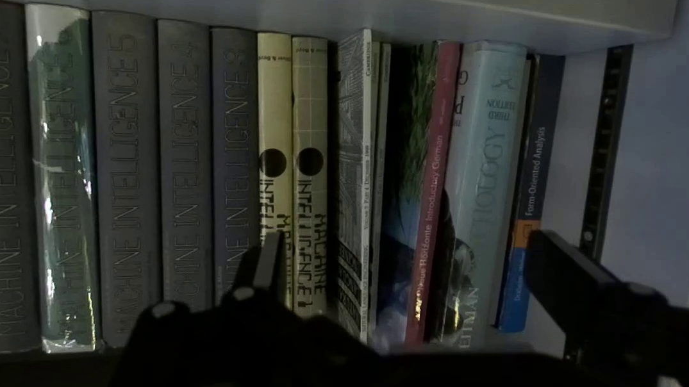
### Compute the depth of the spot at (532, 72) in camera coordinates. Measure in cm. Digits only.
36.0

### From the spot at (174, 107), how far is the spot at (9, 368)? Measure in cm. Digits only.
37.0

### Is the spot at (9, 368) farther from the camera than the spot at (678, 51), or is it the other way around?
spot at (9, 368)

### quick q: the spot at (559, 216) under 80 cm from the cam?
yep

